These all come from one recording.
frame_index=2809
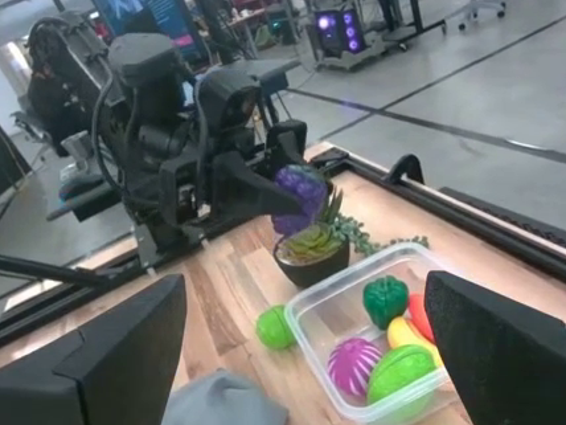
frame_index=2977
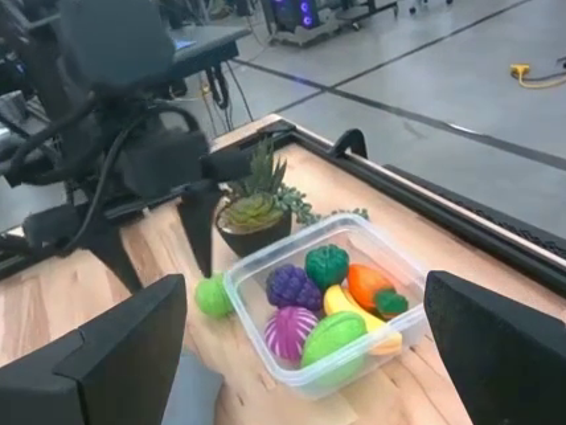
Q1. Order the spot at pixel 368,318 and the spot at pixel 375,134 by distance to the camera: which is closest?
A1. the spot at pixel 368,318

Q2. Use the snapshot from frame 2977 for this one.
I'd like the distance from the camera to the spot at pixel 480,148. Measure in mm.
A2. approx. 2217 mm

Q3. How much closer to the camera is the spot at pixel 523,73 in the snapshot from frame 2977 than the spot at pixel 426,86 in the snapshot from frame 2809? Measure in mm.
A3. 743 mm

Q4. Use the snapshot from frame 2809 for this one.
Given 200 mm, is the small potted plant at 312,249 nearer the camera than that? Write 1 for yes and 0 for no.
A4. 0

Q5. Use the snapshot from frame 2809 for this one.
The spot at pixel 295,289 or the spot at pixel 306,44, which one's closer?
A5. the spot at pixel 295,289

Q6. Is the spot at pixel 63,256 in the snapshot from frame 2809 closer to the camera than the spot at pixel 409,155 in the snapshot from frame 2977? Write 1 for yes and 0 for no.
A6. 0

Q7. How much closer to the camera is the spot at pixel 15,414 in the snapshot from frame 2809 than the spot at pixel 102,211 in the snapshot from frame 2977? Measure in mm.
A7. 258 mm

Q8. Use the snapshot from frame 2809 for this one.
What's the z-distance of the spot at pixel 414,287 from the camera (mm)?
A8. approx. 516 mm

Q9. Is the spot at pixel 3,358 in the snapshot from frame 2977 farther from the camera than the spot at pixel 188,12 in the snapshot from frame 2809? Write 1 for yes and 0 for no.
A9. 0

